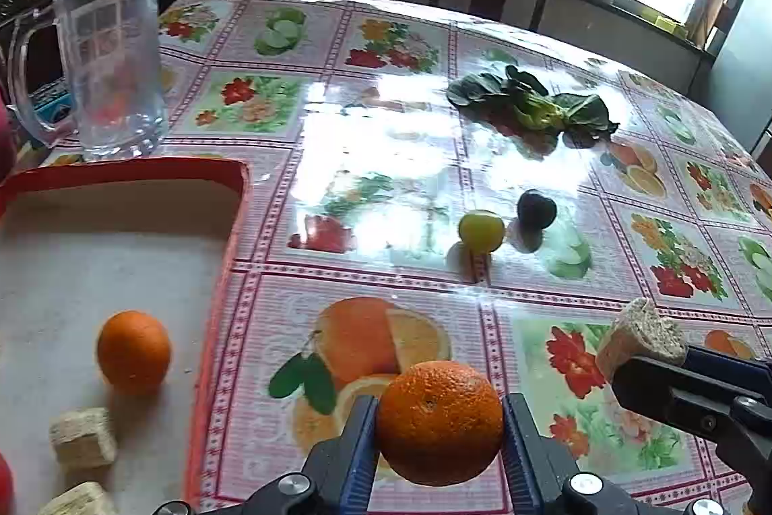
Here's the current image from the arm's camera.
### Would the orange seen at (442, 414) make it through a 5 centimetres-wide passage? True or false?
True.

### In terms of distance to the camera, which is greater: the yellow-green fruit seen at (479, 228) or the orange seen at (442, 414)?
The yellow-green fruit.

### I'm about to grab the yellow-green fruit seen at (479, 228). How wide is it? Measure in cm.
Approximately 2.7 centimetres.

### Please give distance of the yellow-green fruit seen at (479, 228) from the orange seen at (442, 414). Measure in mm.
Approximately 150 millimetres.

